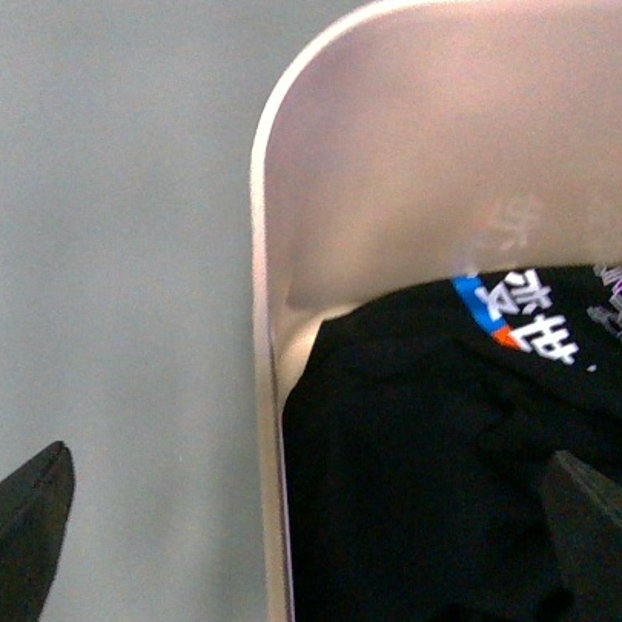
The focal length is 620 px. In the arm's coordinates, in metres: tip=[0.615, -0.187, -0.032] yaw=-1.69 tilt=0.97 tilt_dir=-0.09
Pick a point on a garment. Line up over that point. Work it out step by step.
Garment: at (447, 486)
Going straight down, the gripper lands at: (292, 524)
Gap right in the picture ≈ 0.084 m
Gap up in the picture ≈ 0.044 m
Picture right, in the arm's axes = (cos(yaw), sin(yaw)) = (cos(-1.69), sin(-1.69)) = (-0.119, -0.993)
Picture up, in the arm's axes = (-sin(yaw), cos(yaw)) = (0.993, -0.119)
Move = gap right * picture right + gap up * picture up = 0.084 * (-0.119, -0.993) + 0.044 * (0.993, -0.119) = (0.034, -0.089) m
Target = tip + move = (0.615, -0.187) + (0.034, -0.089) = (0.649, -0.276) m
Length of the move = sqrt(0.034^2 + (-0.089)^2) = 0.095 m
Lined up to begin with (within 0.02 m)? 0.095 >= 0.02, so no
